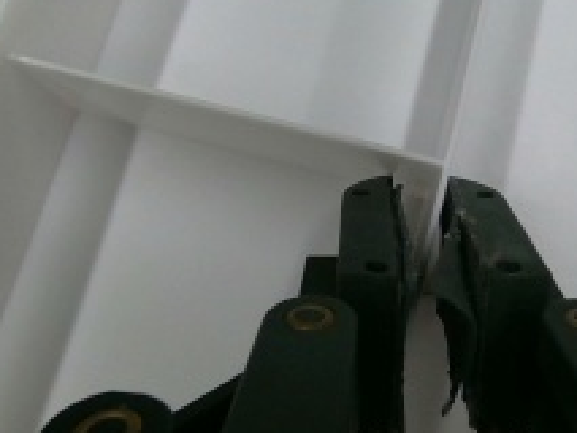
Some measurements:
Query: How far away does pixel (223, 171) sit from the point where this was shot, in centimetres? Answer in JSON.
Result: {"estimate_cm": 12.5}
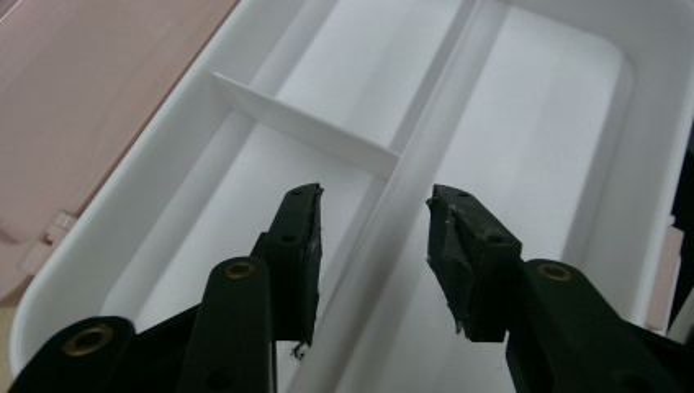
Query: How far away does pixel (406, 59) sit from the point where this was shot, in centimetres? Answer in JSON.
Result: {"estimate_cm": 15.7}
